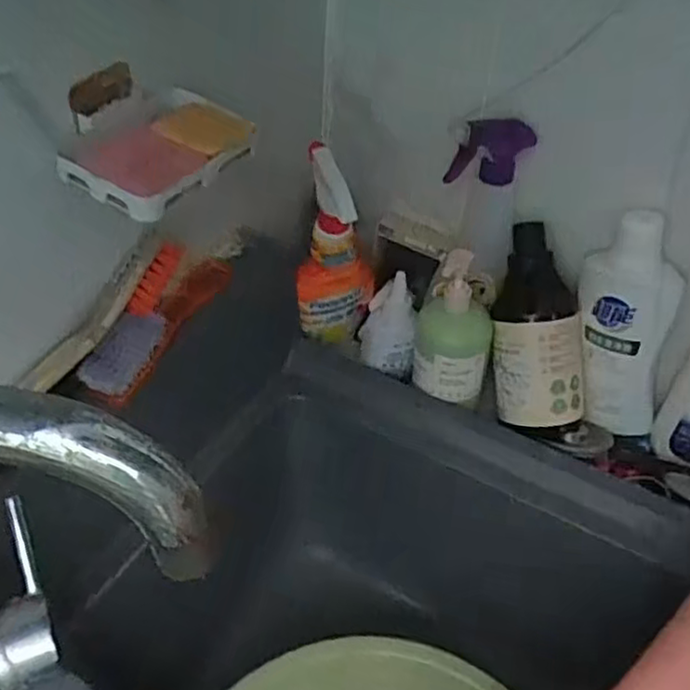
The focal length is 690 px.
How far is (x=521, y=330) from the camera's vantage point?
26.36 inches

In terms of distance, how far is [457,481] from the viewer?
2.218 feet

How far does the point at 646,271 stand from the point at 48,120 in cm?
49.4

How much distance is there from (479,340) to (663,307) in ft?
0.55

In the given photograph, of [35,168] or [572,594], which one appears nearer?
[35,168]

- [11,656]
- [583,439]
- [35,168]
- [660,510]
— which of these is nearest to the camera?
[11,656]

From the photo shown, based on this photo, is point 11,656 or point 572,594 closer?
point 11,656

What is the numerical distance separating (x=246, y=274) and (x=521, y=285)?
0.889 ft

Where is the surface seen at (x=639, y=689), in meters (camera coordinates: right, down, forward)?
(0.197, 0.230, 0.460)

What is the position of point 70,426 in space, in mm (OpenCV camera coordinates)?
(-81, 24, 202)

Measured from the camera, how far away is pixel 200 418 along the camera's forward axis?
0.67 meters

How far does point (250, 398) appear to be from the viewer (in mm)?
686

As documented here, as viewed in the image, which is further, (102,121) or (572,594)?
(572,594)

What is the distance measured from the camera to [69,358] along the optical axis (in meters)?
0.52

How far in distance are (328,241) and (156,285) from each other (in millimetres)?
186

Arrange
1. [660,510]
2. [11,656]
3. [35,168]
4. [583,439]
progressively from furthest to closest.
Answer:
1. [583,439]
2. [660,510]
3. [35,168]
4. [11,656]

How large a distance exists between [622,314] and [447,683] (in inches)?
14.80

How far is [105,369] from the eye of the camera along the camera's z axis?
527mm

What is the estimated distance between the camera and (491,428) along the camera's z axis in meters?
0.69

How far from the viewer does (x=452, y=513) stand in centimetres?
67.7

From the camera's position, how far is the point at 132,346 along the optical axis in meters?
0.54

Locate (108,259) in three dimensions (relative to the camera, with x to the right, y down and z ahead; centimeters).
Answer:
(-16.7, -6.0, 48.7)

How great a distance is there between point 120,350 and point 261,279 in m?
0.21
